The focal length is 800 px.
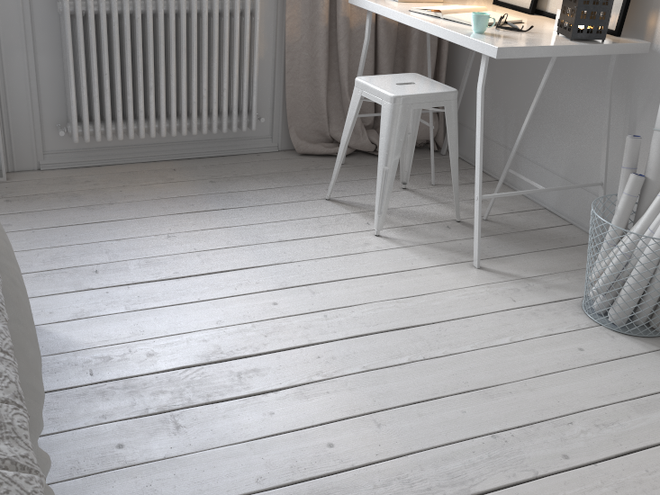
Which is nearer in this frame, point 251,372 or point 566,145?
point 251,372

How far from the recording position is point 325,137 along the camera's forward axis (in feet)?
12.8

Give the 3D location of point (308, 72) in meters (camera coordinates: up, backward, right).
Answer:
(0.82, -3.74, -0.10)

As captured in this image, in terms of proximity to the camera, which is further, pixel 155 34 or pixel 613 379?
pixel 155 34

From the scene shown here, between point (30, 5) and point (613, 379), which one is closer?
point (613, 379)

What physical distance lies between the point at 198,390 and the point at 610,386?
115 centimetres

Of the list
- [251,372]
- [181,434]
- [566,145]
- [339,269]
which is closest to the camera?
[181,434]

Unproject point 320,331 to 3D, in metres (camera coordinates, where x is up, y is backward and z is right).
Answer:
(-0.25, -2.41, -0.03)

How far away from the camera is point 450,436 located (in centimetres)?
201

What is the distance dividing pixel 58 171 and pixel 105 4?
74 cm

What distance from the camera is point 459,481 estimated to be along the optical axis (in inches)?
73.2

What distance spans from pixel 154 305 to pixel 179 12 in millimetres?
1465

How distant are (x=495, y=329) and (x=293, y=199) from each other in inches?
46.5

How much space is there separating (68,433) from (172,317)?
593 mm

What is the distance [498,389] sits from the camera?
221 centimetres

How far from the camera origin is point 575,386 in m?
2.25

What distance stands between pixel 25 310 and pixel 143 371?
0.67 metres

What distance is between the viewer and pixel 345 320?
2.48 meters

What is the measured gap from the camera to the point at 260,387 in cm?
213

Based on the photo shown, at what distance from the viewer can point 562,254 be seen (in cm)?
305

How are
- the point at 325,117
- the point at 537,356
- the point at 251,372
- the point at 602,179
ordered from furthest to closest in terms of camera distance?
the point at 325,117 > the point at 602,179 > the point at 537,356 > the point at 251,372

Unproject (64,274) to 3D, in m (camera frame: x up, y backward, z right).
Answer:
(-0.09, -2.62, -0.88)

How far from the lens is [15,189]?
3.24m
